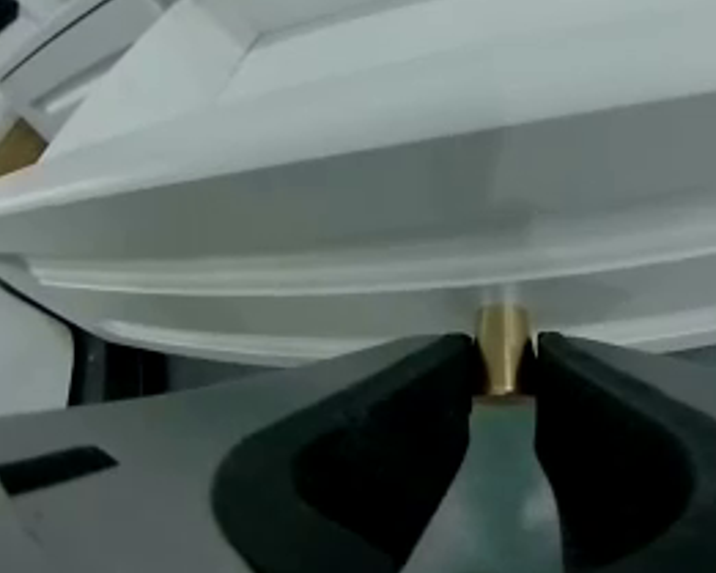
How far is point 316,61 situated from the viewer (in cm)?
32.7

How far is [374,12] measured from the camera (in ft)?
1.034

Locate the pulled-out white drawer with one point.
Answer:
(574, 179)

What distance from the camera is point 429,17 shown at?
0.921 feet

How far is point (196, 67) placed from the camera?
0.341 m

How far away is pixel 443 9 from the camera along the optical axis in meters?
0.277

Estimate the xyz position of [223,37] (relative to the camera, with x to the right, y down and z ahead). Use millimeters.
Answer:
(-142, -221, 359)

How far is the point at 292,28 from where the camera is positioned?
0.371 metres

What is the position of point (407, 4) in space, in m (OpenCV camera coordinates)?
(0.029, -0.234, 0.299)

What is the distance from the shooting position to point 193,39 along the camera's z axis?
0.335 metres

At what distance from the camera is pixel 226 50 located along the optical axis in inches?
14.36

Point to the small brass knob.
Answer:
[500, 344]
